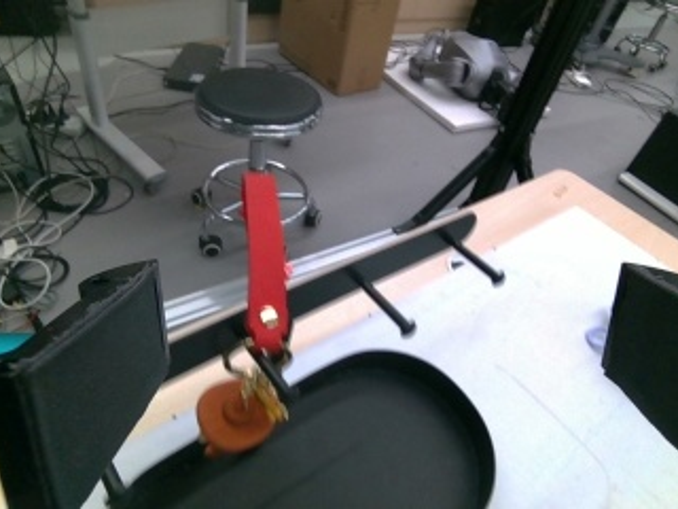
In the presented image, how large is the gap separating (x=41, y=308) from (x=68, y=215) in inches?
13.29

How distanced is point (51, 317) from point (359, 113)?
5.044 feet

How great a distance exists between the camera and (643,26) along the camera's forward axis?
3.97m

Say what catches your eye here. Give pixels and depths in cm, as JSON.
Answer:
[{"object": "keychain", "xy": [255, 350], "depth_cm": 18.8}, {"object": "stool", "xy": [257, 100], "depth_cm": 112.2}, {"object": "black tray", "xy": [388, 446], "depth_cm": 36.1}]

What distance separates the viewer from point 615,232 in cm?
63.1

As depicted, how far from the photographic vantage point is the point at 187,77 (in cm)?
201.7

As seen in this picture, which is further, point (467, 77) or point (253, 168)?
point (467, 77)

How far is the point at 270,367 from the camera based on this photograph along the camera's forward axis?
0.599 feet

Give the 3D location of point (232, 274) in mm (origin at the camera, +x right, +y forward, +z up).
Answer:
(-303, 1305, -57)

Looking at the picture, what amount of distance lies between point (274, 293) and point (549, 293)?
1.367ft

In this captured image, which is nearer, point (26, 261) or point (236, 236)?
point (26, 261)

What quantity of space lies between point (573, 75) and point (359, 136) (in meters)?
1.84

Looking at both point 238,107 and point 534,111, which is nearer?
point 238,107

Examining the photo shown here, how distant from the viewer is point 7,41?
2.07 meters

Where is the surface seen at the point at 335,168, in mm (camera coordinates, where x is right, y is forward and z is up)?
(-12, 1791, 334)

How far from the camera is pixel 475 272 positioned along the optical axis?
1.722 ft

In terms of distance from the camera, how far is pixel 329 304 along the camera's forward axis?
9.01 inches

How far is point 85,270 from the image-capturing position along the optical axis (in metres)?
1.23
